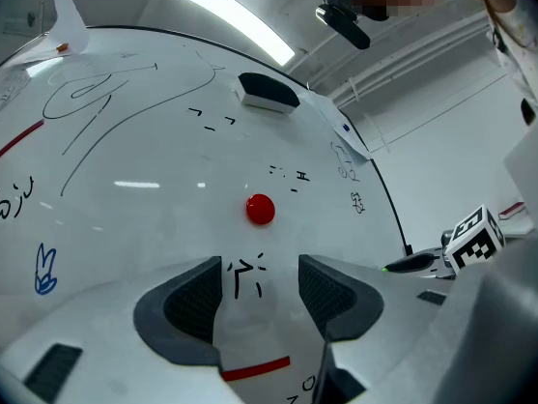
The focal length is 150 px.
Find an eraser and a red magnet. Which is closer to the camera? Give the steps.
Eraser: pixel (259, 91), depth ≈ 20.3 cm
Red magnet: pixel (261, 208), depth ≈ 13.6 cm
Compare the depths: 13.6 < 20.3
Closer: red magnet
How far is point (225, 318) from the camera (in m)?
0.086
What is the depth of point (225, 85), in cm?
21.6
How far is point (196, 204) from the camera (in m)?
0.116
